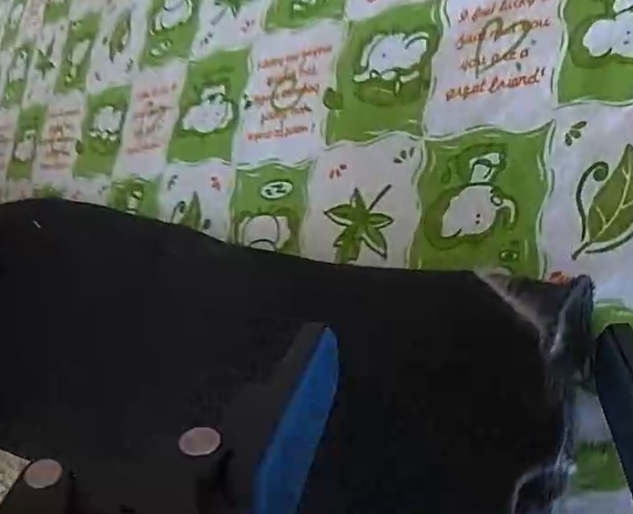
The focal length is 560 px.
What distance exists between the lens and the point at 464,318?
11.6cm

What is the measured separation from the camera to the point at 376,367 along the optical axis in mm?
125

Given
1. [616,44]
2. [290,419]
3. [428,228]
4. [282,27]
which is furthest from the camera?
[282,27]

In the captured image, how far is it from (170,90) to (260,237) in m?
0.083

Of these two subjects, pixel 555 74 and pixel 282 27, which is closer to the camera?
pixel 555 74

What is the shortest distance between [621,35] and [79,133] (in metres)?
0.246

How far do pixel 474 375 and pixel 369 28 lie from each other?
11.2 cm

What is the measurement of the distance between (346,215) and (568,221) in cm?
6.7

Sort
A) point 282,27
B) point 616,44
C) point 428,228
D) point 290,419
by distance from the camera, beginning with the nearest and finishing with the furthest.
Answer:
point 290,419, point 616,44, point 428,228, point 282,27

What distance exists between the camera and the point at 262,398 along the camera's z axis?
0.306 feet

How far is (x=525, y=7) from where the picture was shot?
0.430ft

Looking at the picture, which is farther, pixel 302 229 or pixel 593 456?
pixel 302 229

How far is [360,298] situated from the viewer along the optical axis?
135 mm

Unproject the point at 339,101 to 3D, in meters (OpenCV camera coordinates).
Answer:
(0.006, -0.048, 0.172)

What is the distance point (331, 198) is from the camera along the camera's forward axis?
6.71 inches

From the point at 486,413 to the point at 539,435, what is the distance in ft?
0.039

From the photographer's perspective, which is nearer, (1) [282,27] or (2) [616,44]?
(2) [616,44]

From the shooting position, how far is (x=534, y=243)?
127 millimetres

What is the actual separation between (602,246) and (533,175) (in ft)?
0.083

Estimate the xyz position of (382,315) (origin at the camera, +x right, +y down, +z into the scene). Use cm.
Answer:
(1.5, 1.3, 12.9)

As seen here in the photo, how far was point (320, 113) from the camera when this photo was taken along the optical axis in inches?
6.95

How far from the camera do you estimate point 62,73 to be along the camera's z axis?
0.918 feet

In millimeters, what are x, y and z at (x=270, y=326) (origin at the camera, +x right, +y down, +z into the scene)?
(-13, 18, 149)
